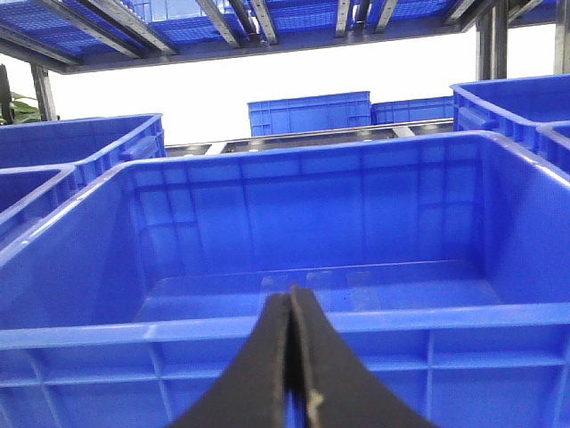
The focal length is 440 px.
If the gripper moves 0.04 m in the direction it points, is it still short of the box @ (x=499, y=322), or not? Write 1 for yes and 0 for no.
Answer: 1
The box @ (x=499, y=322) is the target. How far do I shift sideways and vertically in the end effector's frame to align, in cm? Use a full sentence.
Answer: The alignment correction needed for the box @ (x=499, y=322) in gripper coordinates is 9.6 cm right and 5.1 cm down.
